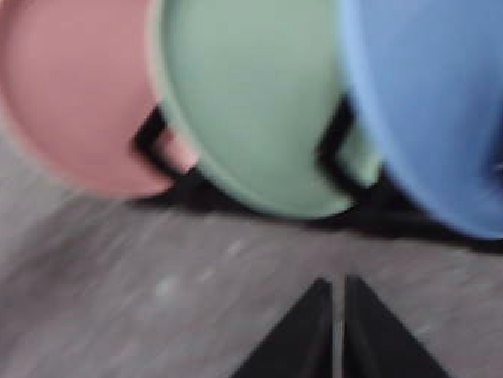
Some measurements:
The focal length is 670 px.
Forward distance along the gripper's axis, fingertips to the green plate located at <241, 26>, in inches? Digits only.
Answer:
13.0
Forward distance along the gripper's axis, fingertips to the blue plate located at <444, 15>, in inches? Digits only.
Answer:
11.3
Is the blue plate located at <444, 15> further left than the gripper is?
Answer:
No
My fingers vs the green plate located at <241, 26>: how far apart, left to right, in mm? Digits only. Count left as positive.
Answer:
+61
